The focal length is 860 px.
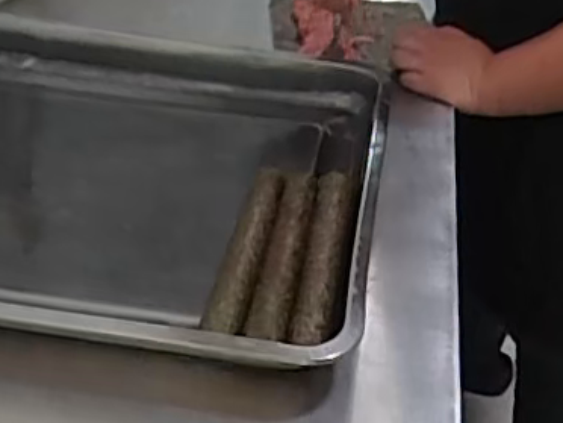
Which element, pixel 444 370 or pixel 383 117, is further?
pixel 383 117

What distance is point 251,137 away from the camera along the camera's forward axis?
79.7cm

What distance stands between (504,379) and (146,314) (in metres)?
1.123

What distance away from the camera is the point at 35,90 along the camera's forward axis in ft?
2.772

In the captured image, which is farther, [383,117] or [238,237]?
[383,117]

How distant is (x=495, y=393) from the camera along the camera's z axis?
5.189 feet

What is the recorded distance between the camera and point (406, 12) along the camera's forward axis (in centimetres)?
104.0

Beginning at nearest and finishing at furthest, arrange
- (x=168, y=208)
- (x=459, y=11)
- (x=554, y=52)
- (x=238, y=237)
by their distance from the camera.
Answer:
(x=238, y=237) < (x=168, y=208) < (x=554, y=52) < (x=459, y=11)

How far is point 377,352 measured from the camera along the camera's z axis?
596mm

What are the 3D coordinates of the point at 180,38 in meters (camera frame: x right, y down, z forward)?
(-0.100, -0.171, 0.849)

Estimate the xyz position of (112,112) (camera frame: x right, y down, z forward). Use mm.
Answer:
(-163, -95, 829)

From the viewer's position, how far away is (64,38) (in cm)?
86.8

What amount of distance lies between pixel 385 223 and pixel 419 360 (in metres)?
0.150

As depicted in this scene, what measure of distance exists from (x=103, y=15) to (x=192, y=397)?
645 mm

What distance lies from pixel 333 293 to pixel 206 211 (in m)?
0.168

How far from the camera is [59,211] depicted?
698mm

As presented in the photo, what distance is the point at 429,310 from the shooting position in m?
0.635

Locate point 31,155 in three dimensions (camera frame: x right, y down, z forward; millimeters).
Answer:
(-218, -49, 748)

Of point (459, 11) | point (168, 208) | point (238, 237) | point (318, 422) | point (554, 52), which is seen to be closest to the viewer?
point (318, 422)

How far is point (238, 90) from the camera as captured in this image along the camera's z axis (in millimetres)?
850

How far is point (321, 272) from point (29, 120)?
34.2 centimetres

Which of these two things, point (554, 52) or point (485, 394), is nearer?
point (554, 52)

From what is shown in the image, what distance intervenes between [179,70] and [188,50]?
2.2cm
